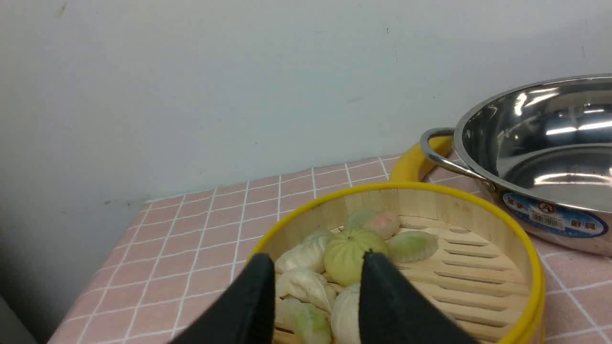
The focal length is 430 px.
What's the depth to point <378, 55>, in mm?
518 mm
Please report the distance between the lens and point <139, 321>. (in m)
0.397 m
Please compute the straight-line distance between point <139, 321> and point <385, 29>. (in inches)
15.9 in
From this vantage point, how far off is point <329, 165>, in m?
0.591 m
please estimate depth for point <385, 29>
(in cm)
50.3 cm
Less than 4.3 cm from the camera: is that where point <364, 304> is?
No
